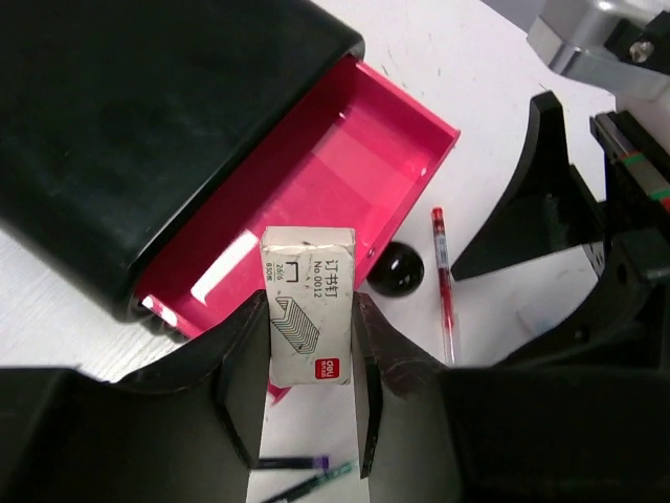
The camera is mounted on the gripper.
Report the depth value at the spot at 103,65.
18.4cm
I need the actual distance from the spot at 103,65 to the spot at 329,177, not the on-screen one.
12.3cm
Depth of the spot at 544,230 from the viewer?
24.6cm
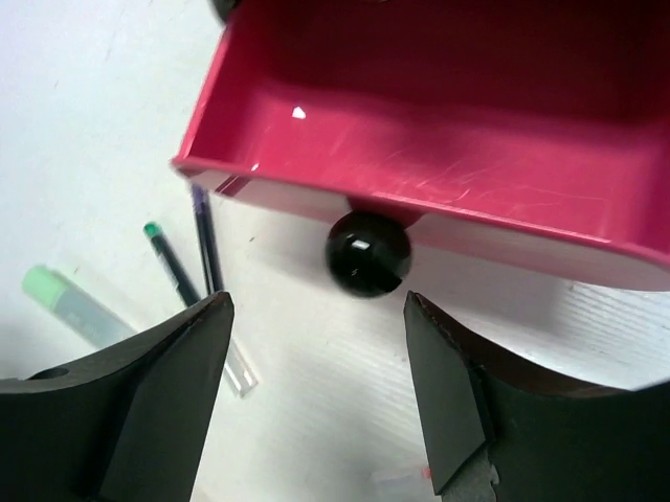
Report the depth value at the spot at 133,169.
32.2cm
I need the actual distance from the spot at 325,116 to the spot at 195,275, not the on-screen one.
15.3cm
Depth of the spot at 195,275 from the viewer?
28.0cm
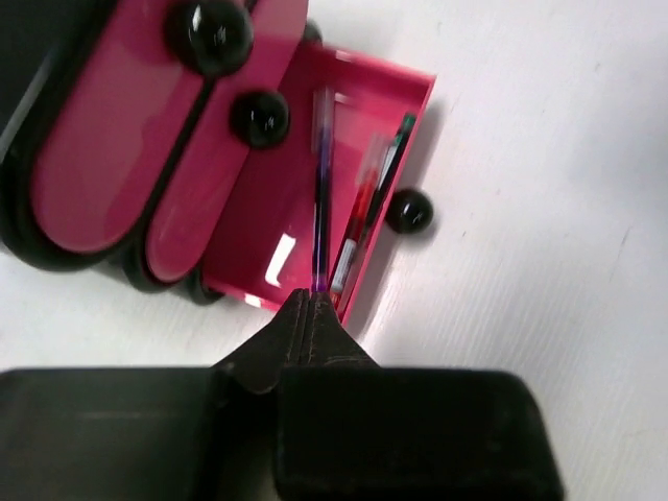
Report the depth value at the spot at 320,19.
32.3cm
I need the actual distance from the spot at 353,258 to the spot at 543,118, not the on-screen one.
17.0cm
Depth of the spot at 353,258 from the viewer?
23.5cm
